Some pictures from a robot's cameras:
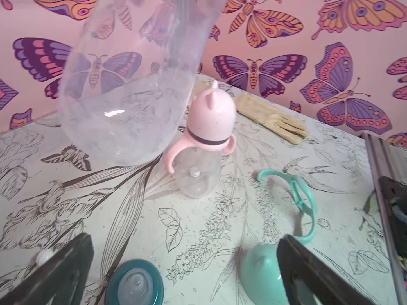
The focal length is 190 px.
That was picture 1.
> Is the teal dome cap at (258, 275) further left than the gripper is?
no
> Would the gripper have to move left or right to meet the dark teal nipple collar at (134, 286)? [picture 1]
left
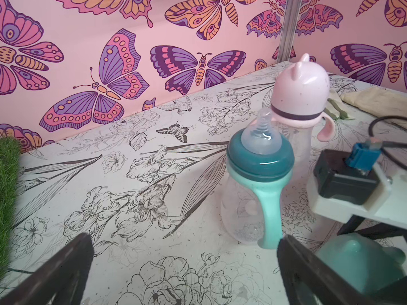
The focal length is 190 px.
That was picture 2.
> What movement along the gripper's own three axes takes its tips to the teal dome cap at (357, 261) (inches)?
6.6 to the right, 3.8 down and 2.0 forward
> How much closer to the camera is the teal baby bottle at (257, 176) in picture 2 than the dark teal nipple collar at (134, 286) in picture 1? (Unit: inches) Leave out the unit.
1.3
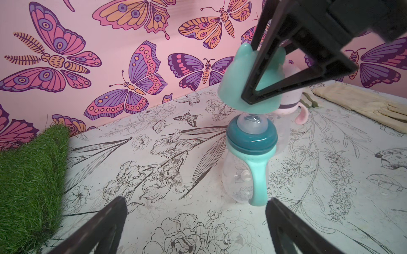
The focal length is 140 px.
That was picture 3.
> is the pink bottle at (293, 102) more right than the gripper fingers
yes
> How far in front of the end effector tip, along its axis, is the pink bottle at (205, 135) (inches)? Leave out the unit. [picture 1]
6.6
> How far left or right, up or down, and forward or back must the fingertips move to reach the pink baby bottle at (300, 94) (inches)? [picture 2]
5.7 to the right, 1.0 up and 6.9 forward
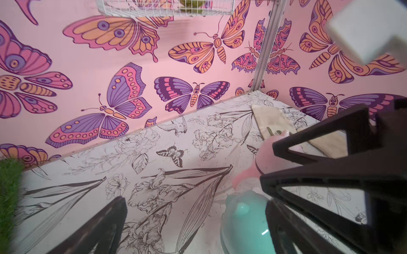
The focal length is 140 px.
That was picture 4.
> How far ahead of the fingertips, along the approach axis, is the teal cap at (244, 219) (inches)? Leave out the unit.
1.0
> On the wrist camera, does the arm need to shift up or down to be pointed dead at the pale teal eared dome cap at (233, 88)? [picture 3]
up
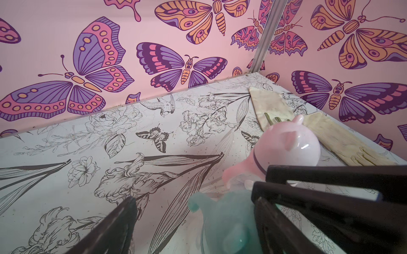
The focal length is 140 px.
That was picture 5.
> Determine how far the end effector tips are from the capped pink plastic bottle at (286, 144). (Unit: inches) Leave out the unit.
4.8
